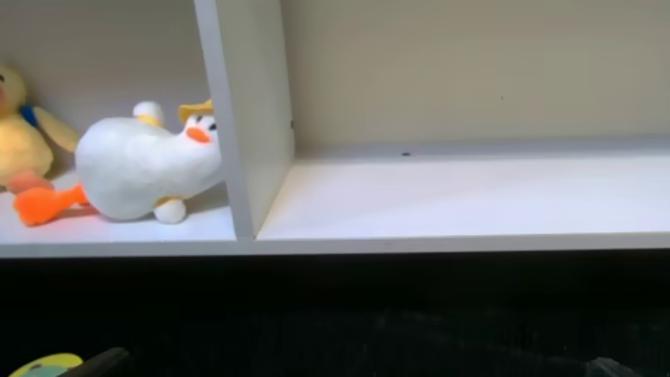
**Suppose the picture is shown in a mirror. Does the white duck plush at (149, 166) then appear on the left?
a) no b) yes**
a

**After a quarter turn to the right, which edge would the yellow duck plush at (7, 149) be closer to, the top or bottom?
a) top b) bottom**
a

**After spinning the image half a turn, is the yellow duck plush at (7, 149) on the left-hand side?
a) no b) yes**
a

